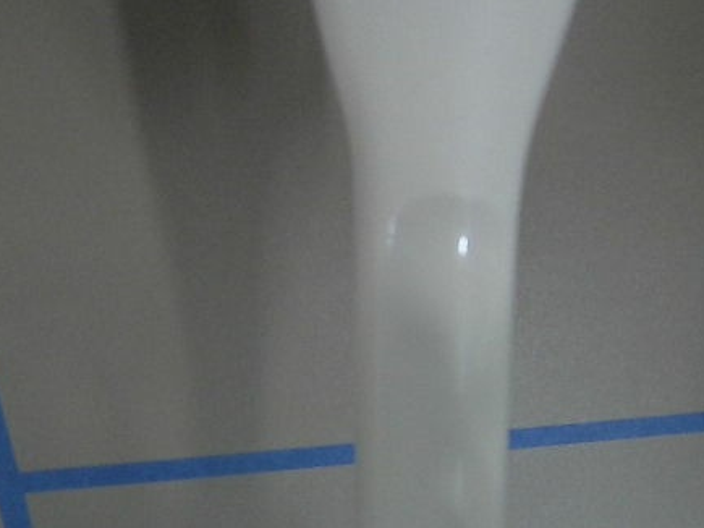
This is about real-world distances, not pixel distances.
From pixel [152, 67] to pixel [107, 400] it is 11.7cm.
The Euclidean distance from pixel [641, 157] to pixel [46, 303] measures 19.5cm.
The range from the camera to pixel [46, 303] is 23.7cm.
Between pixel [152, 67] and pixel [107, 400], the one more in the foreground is pixel [152, 67].
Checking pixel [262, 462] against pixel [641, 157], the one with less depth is pixel [641, 157].
